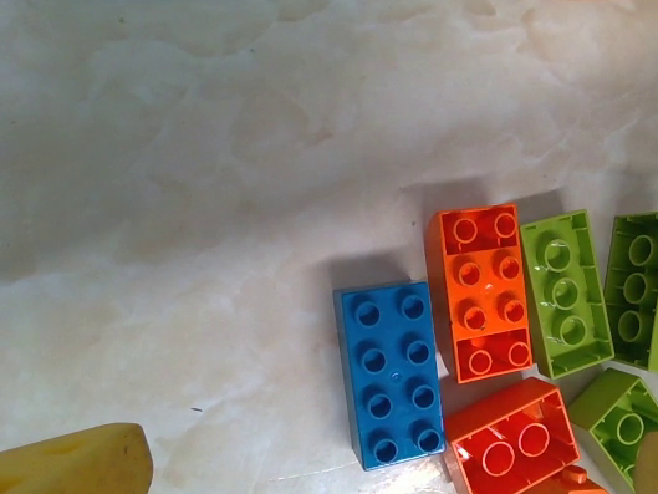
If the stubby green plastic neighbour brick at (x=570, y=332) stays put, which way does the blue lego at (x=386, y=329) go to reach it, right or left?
right

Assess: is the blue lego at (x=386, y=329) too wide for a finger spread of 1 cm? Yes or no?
yes

